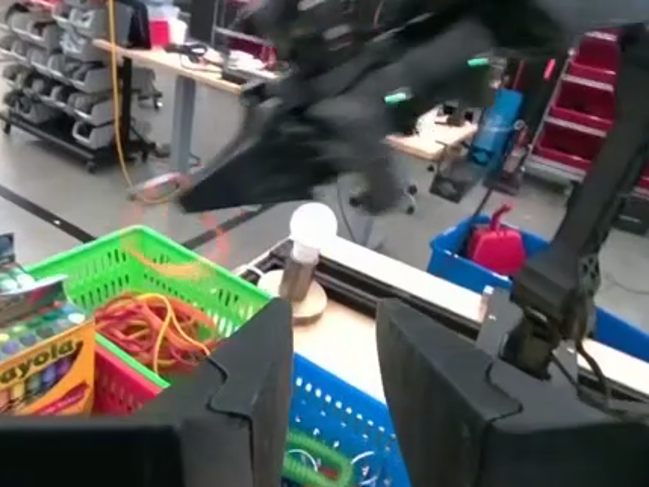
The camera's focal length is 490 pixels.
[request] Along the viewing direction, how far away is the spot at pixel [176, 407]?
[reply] 2.4 in
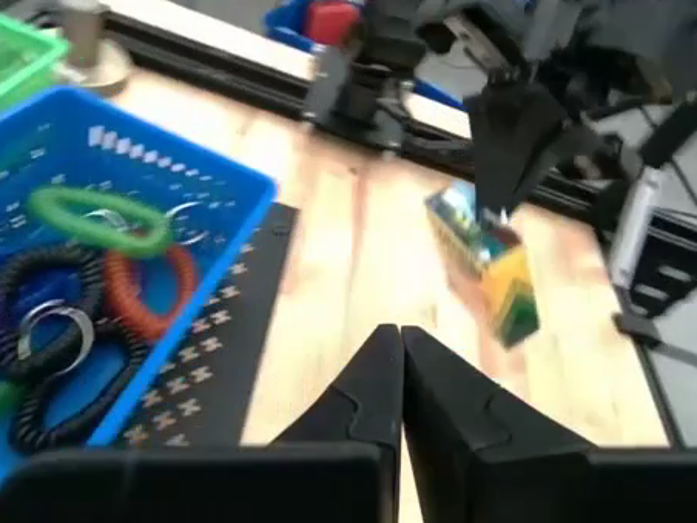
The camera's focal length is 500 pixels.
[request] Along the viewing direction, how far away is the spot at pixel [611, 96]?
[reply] 11.5 in
